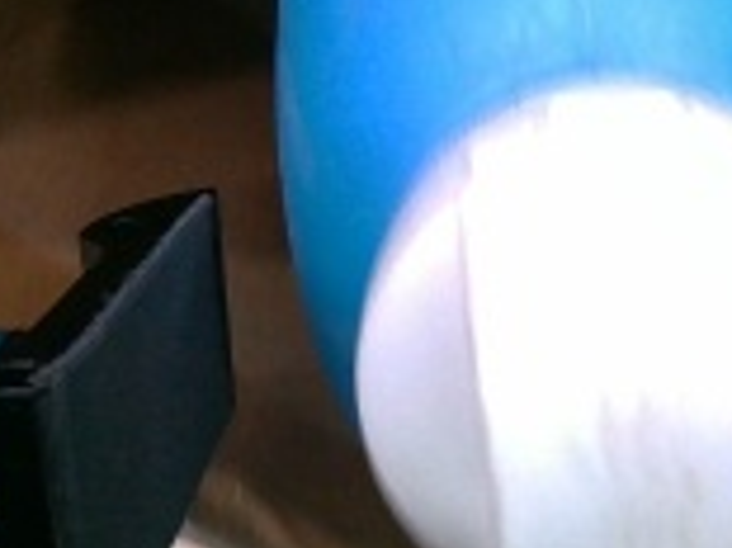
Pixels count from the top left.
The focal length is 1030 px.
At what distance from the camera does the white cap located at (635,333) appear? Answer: 4.3 centimetres
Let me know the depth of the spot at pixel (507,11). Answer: 6.3 centimetres
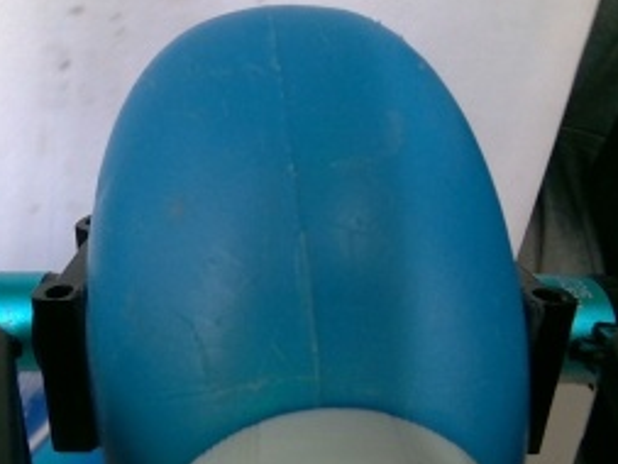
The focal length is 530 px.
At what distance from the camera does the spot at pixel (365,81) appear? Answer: 8.3 centimetres
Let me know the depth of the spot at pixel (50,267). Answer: 33.3 centimetres
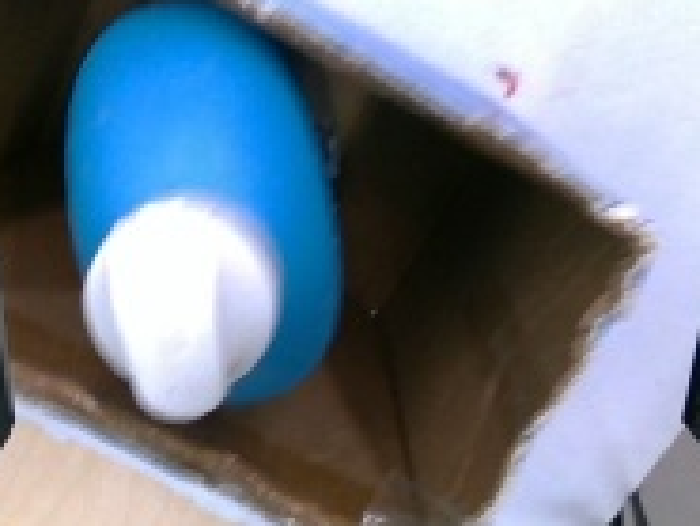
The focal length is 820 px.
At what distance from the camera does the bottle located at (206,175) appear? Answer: 14.6 centimetres
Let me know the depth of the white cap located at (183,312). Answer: 12.8 centimetres
